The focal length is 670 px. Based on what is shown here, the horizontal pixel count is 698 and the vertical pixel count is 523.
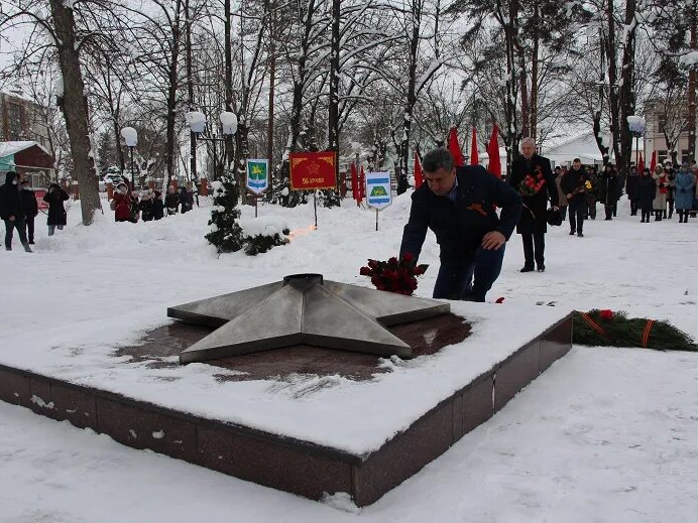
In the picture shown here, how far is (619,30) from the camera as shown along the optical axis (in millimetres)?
25952

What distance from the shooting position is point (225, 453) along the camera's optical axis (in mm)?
2900

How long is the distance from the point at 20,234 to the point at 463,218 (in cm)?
1282

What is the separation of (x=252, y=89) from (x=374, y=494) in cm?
2998

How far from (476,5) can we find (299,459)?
92.1 feet

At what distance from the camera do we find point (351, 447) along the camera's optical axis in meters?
2.52

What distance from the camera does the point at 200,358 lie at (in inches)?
150

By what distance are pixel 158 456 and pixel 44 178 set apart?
62.1 m

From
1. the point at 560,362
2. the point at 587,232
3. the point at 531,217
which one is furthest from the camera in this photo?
the point at 587,232

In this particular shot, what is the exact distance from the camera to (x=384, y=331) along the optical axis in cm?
393

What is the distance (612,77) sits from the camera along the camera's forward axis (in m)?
25.8

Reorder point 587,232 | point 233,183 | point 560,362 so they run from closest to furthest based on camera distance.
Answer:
point 560,362 → point 233,183 → point 587,232

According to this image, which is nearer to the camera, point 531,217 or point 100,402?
point 100,402

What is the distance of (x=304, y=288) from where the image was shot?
4493 millimetres

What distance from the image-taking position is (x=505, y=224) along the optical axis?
5.42 metres

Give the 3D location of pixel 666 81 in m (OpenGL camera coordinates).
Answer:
(13.11, 7.46, -27.51)

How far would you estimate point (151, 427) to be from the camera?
317 cm

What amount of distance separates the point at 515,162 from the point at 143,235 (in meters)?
10.0

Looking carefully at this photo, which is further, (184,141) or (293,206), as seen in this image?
(184,141)

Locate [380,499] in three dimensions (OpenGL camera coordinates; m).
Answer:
(0.13, -0.95, -2.66)

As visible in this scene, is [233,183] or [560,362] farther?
[233,183]

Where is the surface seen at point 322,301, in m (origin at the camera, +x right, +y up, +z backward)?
(-0.17, -0.26, -4.37)

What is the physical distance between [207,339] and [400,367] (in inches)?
45.7
